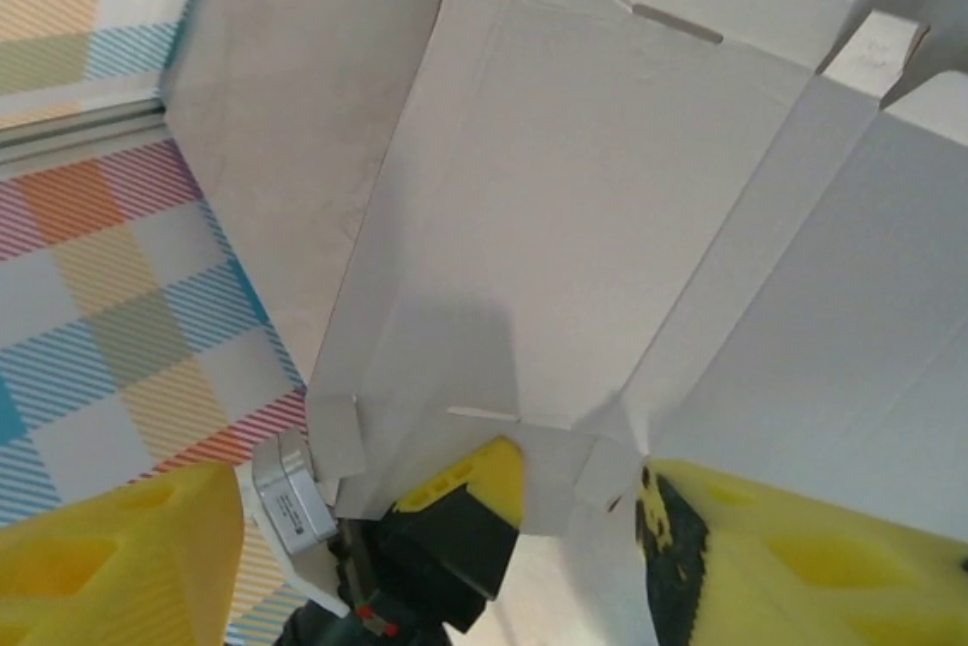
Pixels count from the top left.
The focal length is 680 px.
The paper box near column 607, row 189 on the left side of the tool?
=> Nope.
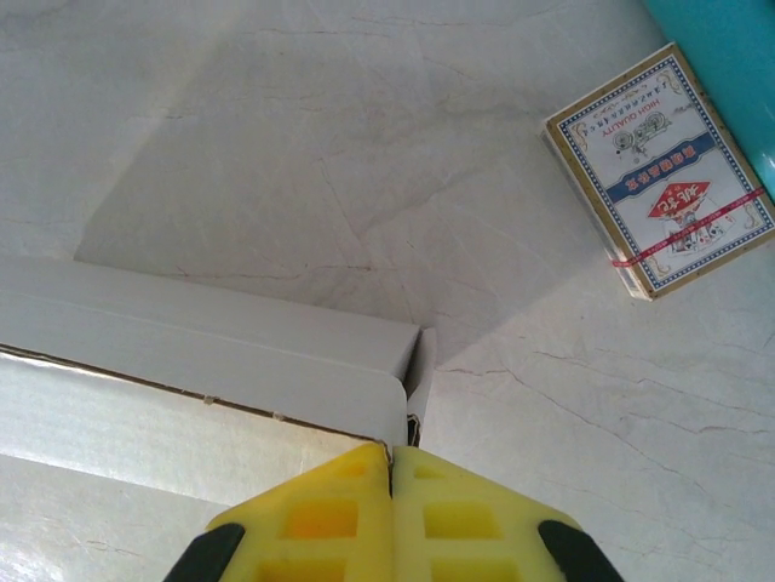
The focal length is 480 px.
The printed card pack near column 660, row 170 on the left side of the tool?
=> Nope.
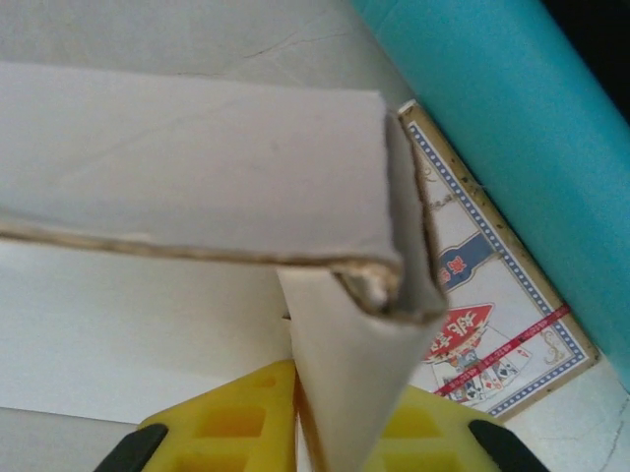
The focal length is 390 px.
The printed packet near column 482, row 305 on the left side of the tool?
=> Nope.
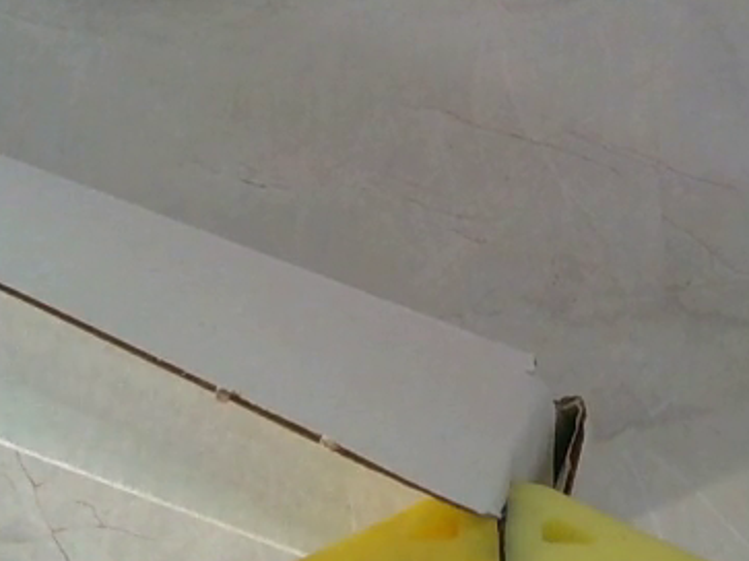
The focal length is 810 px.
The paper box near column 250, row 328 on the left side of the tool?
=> Yep.
